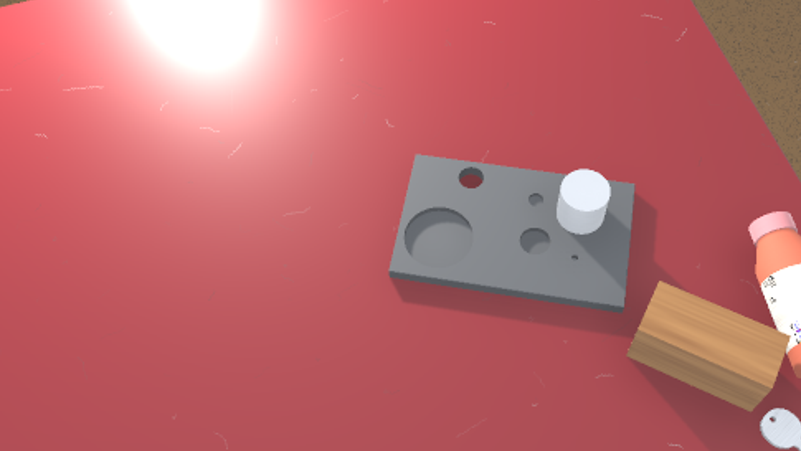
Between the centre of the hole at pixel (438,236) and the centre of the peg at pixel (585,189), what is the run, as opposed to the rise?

approximately 10.7 cm

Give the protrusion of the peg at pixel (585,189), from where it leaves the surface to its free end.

approximately 3.3 cm

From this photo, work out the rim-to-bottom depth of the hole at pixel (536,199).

approximately 0.3 cm

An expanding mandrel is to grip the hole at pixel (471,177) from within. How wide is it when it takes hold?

approximately 1.9 cm

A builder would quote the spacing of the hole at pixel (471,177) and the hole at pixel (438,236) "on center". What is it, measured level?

approximately 5.7 cm

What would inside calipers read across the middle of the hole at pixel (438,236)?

approximately 5.2 cm

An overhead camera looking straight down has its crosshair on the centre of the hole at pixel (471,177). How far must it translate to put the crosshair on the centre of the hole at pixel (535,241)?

approximately 7.2 cm

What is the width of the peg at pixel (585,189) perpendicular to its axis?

approximately 3.5 cm

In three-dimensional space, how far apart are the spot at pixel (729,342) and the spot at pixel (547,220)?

approximately 15.9 cm

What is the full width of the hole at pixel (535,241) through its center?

approximately 2.3 cm

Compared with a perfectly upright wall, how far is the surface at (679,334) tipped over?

approximately 90°

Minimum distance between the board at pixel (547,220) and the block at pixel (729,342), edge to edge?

approximately 1.4 cm

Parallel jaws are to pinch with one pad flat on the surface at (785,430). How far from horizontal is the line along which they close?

approximately 90°

